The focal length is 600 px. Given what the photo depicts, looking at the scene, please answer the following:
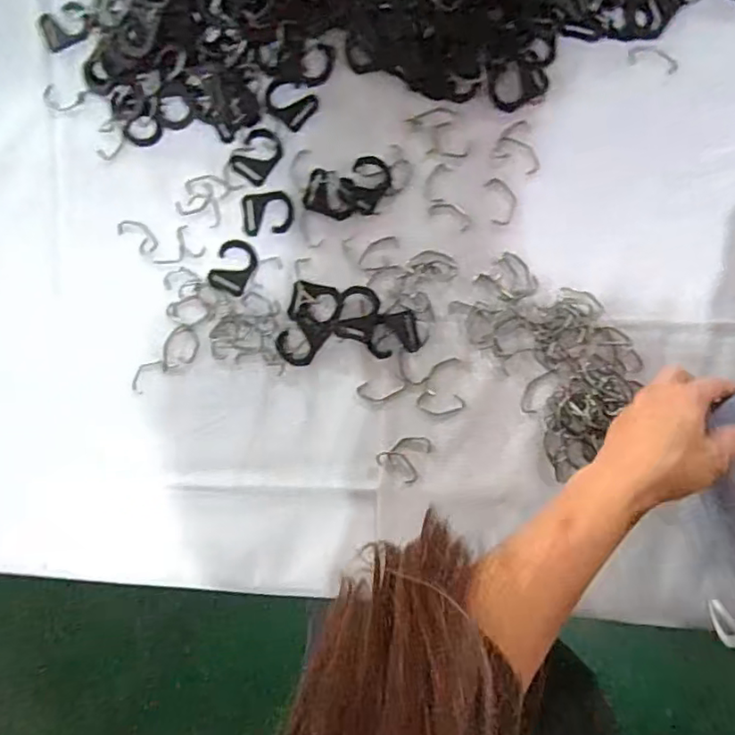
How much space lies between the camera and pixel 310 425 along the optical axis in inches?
19.71

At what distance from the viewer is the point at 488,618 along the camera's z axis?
0.291 m

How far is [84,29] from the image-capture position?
0.514 meters

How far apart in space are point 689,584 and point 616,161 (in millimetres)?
332

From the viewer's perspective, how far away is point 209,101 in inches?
19.33

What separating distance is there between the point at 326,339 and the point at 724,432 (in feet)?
0.970

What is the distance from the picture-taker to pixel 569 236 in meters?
0.473

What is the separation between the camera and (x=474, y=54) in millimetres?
463

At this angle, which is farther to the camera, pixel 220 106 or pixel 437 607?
pixel 220 106

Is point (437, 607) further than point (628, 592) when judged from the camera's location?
No

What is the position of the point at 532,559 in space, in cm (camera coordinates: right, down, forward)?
(8.5, 9.9, 31.0)

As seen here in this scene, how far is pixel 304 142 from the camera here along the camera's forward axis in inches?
19.32

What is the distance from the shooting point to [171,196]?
510 mm

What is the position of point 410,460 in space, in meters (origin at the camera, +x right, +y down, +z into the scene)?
(0.035, 0.076, 0.491)

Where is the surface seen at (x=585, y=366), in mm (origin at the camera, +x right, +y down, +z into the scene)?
(169, -1, 467)

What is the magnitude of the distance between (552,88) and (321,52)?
0.186 meters

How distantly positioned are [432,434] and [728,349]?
234 mm

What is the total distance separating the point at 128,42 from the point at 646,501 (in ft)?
1.673

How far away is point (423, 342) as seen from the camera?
48.6cm

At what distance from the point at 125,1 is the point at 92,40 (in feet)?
0.152
